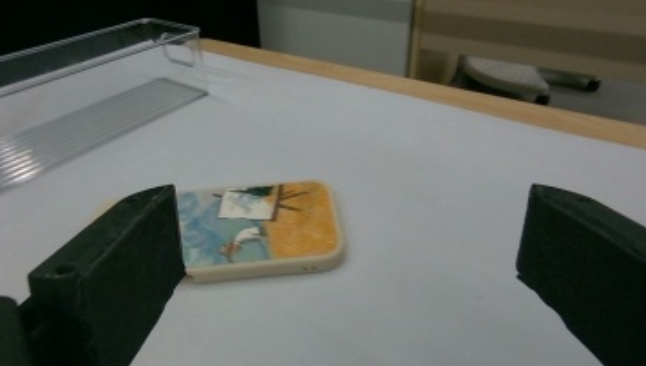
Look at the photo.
The actual distance between point column 29, row 111 and the phone located at column 263, row 229 is close to 22.8 cm.
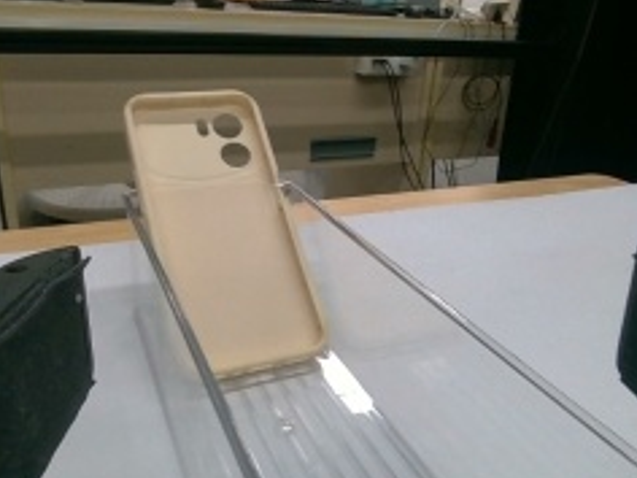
The actual distance between point column 219, row 39 and the beige phone case located at column 225, row 236 is close to 89.5 cm.
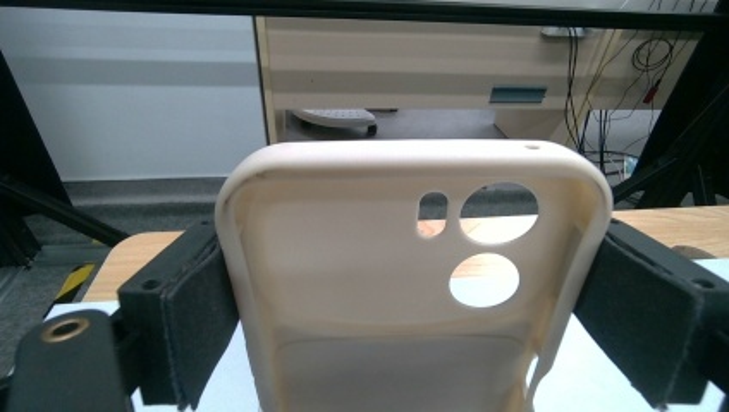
The actual distance between the cream phone case located at column 413, row 284 and point column 501, row 381 is close to 4.1 cm.
